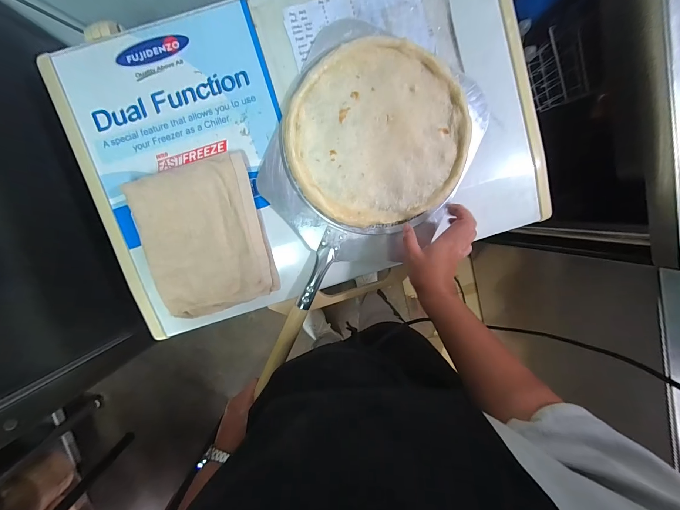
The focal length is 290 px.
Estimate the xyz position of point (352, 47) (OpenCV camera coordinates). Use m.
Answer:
(0.019, -0.305, 0.423)

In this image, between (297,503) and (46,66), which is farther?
(46,66)

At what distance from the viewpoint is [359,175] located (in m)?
0.455

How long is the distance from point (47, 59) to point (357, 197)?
509 mm

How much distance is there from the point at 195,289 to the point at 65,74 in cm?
37.5

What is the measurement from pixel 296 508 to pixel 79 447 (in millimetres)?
1504

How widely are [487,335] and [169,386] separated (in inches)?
50.44

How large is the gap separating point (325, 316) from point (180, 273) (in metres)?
0.833

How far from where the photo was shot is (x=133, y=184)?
43.0cm

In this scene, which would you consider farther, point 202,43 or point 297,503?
point 202,43

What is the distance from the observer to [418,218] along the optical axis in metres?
0.481

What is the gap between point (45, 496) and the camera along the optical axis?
991 millimetres

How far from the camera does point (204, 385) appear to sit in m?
1.247

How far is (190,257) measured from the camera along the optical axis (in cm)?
45.8

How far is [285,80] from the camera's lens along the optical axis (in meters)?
0.445

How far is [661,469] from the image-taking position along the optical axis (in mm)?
228

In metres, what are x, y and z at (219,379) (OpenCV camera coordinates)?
(-0.530, 0.548, 1.269)

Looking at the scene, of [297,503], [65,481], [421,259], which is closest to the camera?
[297,503]

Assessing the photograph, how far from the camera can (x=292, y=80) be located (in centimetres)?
44.5

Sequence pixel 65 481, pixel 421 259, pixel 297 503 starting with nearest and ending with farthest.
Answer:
pixel 297 503 → pixel 421 259 → pixel 65 481

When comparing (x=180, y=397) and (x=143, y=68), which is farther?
(x=180, y=397)

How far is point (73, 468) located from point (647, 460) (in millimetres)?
1665

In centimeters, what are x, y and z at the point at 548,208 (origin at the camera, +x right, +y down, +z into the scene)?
(35.8, -8.0, 49.4)
